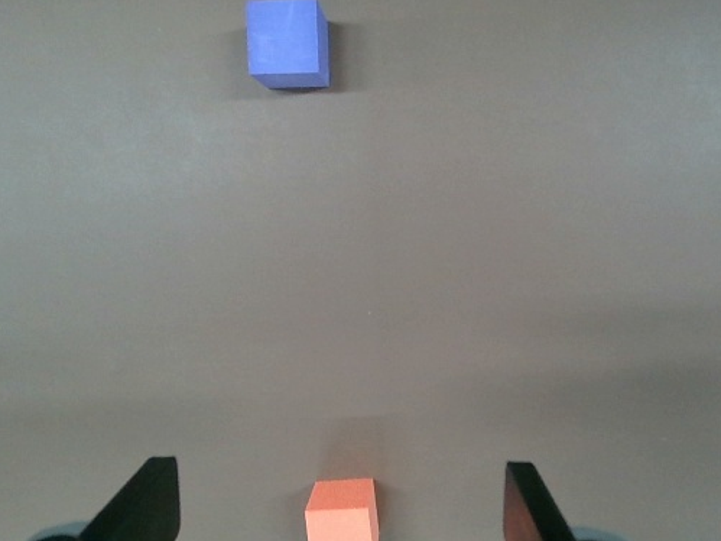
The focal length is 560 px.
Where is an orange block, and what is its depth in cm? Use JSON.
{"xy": [343, 530], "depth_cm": 51.7}
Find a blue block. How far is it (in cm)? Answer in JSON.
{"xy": [288, 28], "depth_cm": 46.1}
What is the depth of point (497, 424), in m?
0.557
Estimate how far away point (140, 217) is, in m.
0.548
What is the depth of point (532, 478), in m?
0.133
